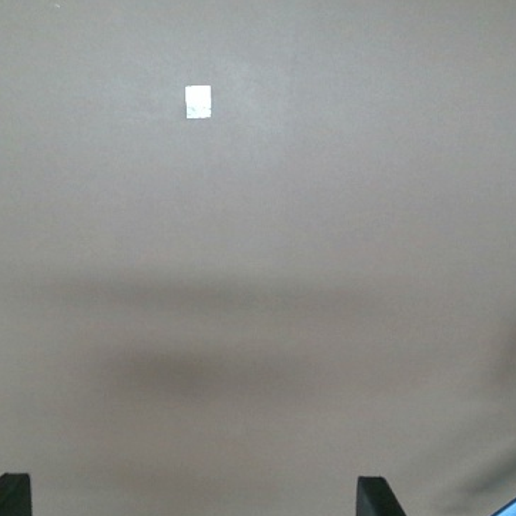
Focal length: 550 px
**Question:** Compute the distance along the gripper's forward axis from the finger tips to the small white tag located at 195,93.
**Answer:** ~39.6cm.

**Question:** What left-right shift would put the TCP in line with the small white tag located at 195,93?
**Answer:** Left 2.5cm.

